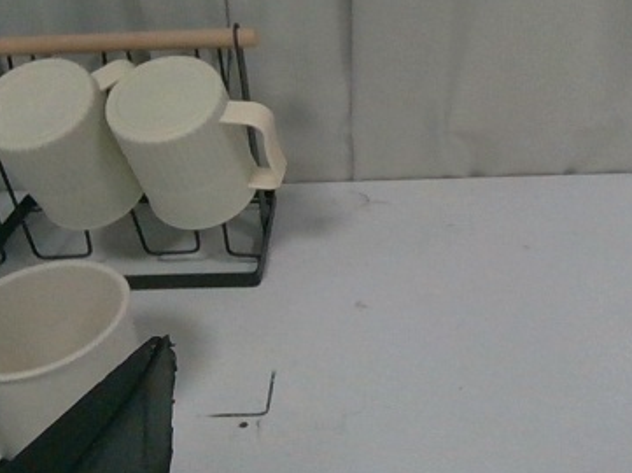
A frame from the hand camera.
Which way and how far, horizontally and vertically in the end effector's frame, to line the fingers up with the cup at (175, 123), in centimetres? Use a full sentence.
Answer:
The gripper should go 12.9 cm to the left and 11.0 cm down.
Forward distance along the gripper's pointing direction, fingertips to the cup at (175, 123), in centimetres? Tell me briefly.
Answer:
30.8 cm forward.
